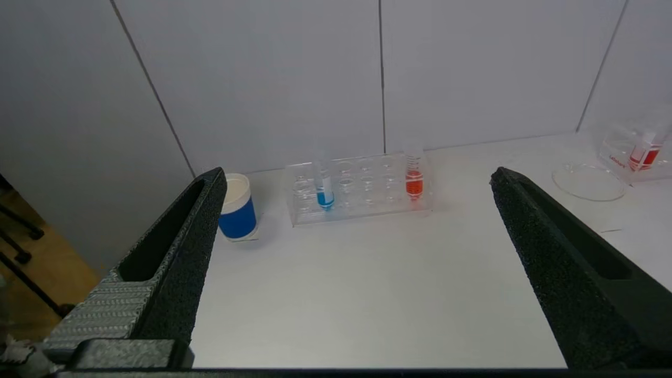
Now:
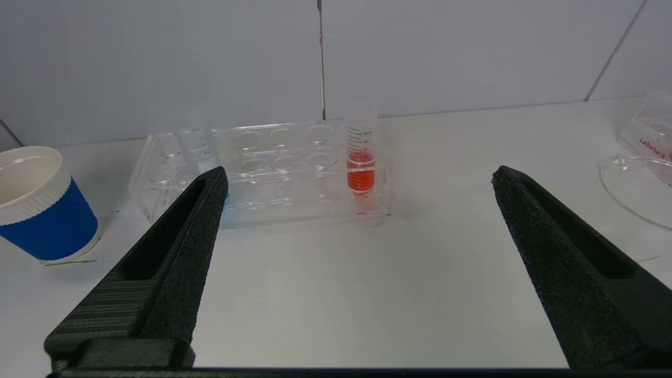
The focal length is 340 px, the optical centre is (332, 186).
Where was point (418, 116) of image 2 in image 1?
[451, 147]
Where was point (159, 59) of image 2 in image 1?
[285, 120]
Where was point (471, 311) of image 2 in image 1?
[487, 261]
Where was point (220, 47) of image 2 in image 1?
[322, 111]
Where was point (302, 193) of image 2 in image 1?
[377, 198]
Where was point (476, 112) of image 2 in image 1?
[493, 142]
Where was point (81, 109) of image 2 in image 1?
[233, 152]
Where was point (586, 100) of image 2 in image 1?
[577, 129]
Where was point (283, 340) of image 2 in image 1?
[375, 276]
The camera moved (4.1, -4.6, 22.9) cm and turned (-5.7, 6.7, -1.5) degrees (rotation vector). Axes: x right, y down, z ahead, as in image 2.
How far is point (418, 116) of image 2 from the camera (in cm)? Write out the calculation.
Same point in image 1: (451, 147)
Lens distortion: small
Corrected for the turn = (451, 147) rotated by (5.7, -6.7, 1.5) degrees = (411, 117)
Disparity in x = 411 - 418 = -7 px, too small to triangulate
Estimated depth ≈ 50.3 cm
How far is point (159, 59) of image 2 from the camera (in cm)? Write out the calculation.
Same point in image 1: (285, 120)
Lens distortion: small
Corrected for the turn = (285, 120) rotated by (5.7, -6.7, 1.5) degrees = (244, 80)
Disparity in x = 244 - 159 = 85 px
Pixels from centre = 244 - 332 = -88 px
Depth = (focal length · move right - pixels from centre · move ahead) / disparity = (340 · 4.1 - (-88) · 22.9) / 85 = (1394 - (-2015.2)) / 85 = 3409.2 / 85 = 40.1 cm
